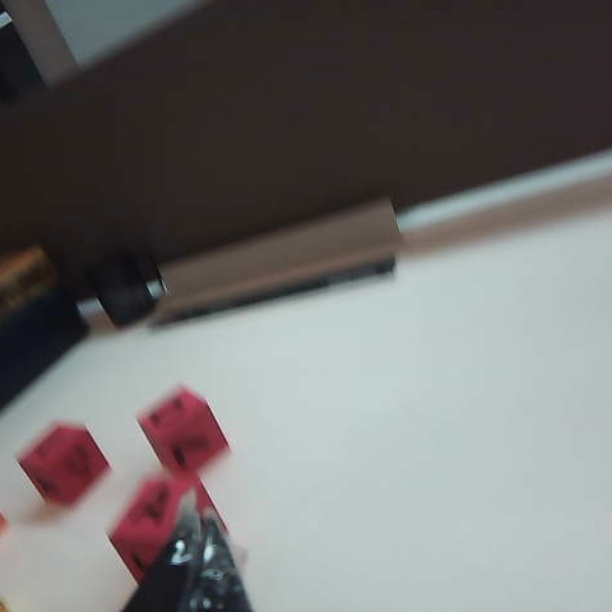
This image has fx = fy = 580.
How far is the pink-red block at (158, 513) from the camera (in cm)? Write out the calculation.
Actual span ≈ 6.9 cm
Endpoints: (119, 556), (190, 479)
Span in pixels = √((190 - 119)² + (556 - 479)²) = 105 px
Depth = focal length × actual span / span in pixels = 580 × 6.9 / 105 = 38.1 cm
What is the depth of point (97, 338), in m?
0.92
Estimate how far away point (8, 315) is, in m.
0.88
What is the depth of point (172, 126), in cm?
80.0
